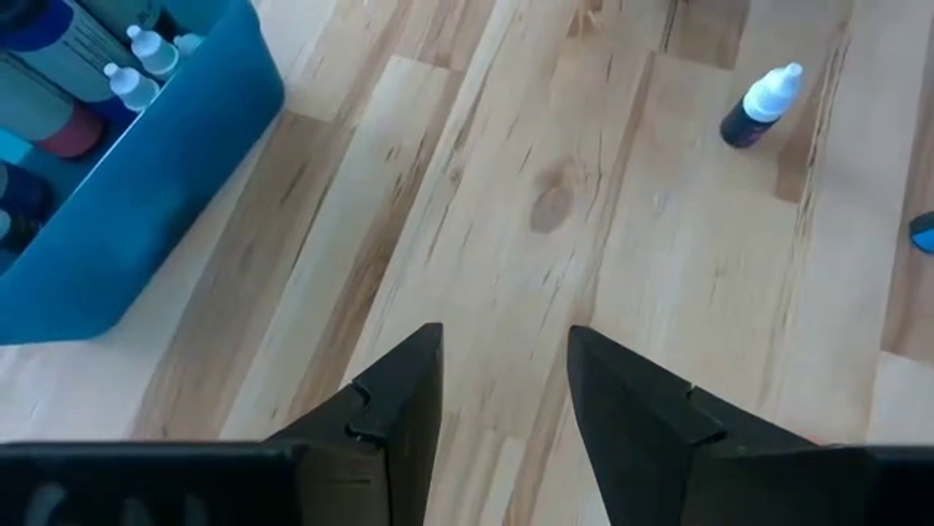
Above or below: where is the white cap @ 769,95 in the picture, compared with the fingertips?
above
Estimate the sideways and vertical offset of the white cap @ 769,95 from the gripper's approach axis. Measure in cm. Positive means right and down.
+11.6, -5.6
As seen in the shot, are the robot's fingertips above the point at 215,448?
yes
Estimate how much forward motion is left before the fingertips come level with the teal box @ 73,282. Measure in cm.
8.2
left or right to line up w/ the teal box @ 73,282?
left
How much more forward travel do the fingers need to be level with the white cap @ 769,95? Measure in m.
0.115
